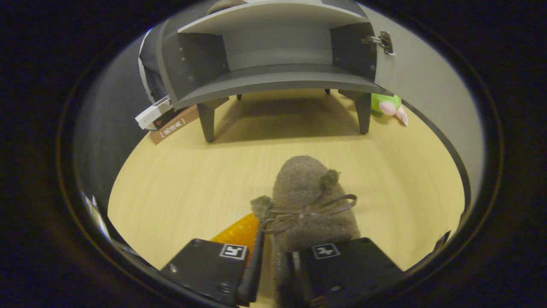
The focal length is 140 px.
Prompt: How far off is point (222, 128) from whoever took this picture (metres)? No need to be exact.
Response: 0.34m

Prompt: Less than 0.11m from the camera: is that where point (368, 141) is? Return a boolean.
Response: False

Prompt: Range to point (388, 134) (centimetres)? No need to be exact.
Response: 27cm

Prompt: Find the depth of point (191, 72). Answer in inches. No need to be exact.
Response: 7in

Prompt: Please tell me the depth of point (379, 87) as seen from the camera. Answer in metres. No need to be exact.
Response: 0.15m

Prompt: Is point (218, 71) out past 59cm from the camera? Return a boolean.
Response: False

